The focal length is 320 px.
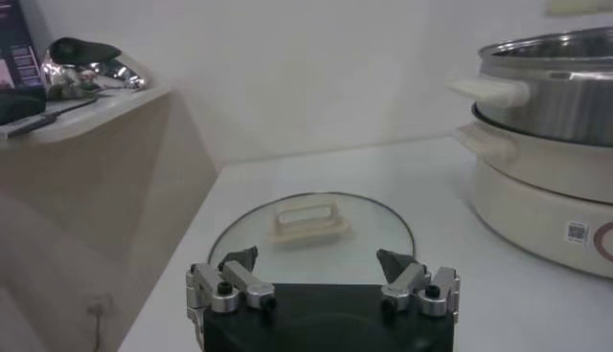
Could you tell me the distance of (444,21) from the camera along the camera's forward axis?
62.1cm

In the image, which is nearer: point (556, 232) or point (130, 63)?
point (556, 232)

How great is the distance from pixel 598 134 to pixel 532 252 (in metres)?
0.15

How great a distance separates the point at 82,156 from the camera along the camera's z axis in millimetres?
752

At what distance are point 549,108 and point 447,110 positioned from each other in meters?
0.43

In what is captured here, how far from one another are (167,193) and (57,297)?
556 mm

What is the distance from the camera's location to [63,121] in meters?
0.42

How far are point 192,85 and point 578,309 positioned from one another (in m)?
0.72

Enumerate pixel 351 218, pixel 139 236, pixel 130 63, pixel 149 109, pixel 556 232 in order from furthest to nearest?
pixel 139 236
pixel 149 109
pixel 130 63
pixel 351 218
pixel 556 232

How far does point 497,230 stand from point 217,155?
594mm

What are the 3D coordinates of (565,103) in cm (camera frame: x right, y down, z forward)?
(23.1, -6.6, 28.0)

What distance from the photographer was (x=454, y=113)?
2.311 ft

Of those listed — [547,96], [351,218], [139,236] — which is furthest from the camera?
[139,236]

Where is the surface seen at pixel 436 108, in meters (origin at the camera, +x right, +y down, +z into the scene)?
(0.286, -0.153, 0.700)

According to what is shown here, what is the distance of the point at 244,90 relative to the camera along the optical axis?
0.69 m

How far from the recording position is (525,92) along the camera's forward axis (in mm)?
303

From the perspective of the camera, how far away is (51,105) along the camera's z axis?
22.74 inches

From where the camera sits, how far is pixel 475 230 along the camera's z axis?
1.385 feet

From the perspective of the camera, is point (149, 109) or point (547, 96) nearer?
point (547, 96)

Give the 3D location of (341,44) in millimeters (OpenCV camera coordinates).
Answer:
(69, -272, 644)

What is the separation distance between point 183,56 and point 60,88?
0.24 m

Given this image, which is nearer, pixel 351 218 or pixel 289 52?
pixel 351 218

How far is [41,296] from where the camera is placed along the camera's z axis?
3.154ft
